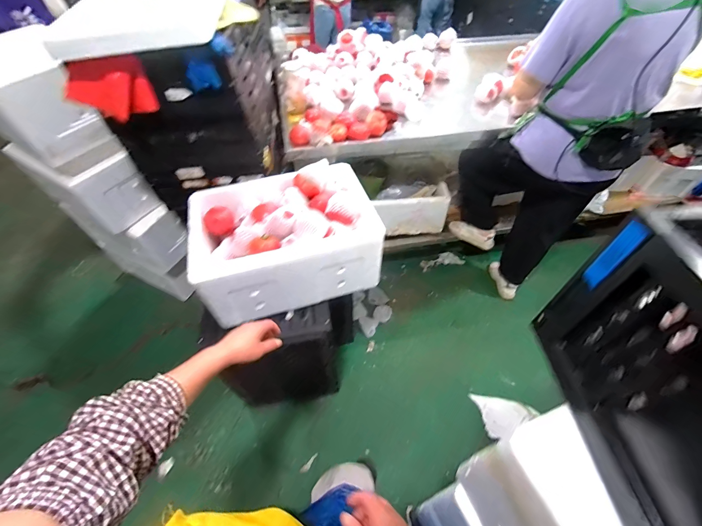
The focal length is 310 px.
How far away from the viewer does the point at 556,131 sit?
3.410ft

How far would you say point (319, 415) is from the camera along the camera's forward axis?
127.5 cm

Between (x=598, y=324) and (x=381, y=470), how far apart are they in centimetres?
110.8

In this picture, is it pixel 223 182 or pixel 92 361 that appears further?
pixel 92 361

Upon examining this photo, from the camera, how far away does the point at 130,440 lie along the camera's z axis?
1.184ft

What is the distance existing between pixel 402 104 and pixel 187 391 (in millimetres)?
1296

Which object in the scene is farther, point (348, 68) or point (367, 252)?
point (348, 68)

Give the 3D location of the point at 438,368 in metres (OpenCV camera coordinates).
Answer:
(0.405, 0.490, 1.440)

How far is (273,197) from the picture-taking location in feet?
3.290

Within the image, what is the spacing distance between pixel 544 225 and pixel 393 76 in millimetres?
945

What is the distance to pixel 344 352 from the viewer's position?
1466 millimetres

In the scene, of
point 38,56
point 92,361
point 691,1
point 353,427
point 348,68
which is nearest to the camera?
point 691,1

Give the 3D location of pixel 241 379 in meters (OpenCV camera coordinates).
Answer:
(-0.457, 0.485, 1.294)

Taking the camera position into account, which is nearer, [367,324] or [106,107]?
[106,107]

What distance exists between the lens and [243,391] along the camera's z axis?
1.298m

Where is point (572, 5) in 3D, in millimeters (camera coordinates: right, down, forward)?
(602, -699, 842)

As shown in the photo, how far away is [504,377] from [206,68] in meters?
1.540

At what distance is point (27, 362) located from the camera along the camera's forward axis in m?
1.590

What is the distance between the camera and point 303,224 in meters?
0.832

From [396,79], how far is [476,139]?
456mm

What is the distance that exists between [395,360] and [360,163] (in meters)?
0.980

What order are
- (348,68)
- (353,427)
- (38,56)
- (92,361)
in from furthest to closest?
(92,361)
(348,68)
(353,427)
(38,56)

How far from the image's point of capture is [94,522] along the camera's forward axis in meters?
0.283
